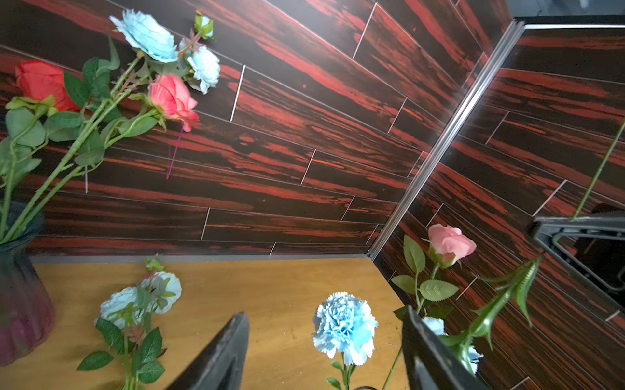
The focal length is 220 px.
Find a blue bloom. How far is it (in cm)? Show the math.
Pixel: (346, 324)
Endpoints: (315, 316), (372, 338)
Apparent span = sqrt((372 - 315)^2 + (338 - 316)^2) = 61 px
Actual span ≈ 6.1 cm
Depth = focal length * actual span / apparent span = 220 * 6.1 / 61 = 22.0 cm
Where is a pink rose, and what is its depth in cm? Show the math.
Pixel: (170, 96)
Endpoints: (163, 113), (188, 89)
Apparent span = sqrt((188 - 163)^2 + (113 - 89)^2) = 35 px
Actual span ≈ 4.8 cm
Depth = focal length * actual span / apparent span = 220 * 4.8 / 35 = 30.2 cm
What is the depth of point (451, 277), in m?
0.764
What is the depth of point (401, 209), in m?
0.946
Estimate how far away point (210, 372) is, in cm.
6.2
